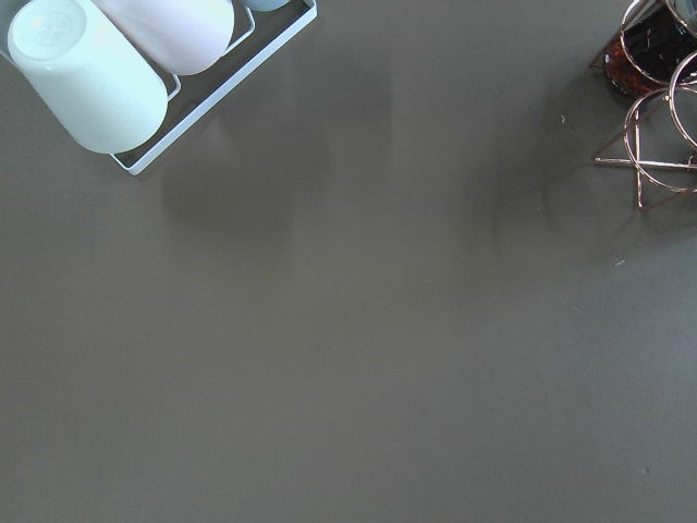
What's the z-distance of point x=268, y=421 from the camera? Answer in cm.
41.4 cm
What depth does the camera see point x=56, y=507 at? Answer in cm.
40.3 cm
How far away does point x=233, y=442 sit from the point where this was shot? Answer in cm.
41.1 cm
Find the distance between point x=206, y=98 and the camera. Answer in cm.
46.3 cm
